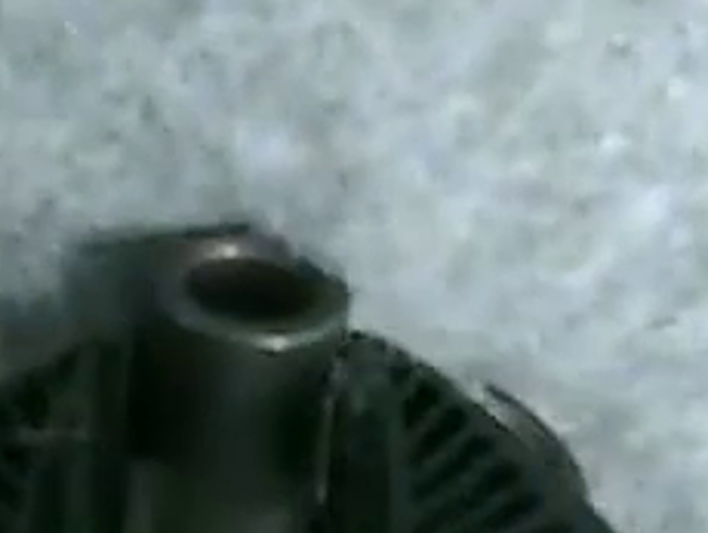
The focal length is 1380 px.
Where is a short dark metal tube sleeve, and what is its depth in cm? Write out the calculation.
Position in the image: (244, 328)
Opposite edges: (123, 421), (322, 459)
Apparent span = √((322 - 123)² + (459 - 421)²) = 203 px
Real span ≈ 1.7 cm
Depth = focal length × real span / apparent span = 1380 × 1.7 / 203 = 11.6 cm
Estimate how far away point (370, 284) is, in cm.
12.6
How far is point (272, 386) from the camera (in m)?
0.108
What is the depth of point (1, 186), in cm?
12.1
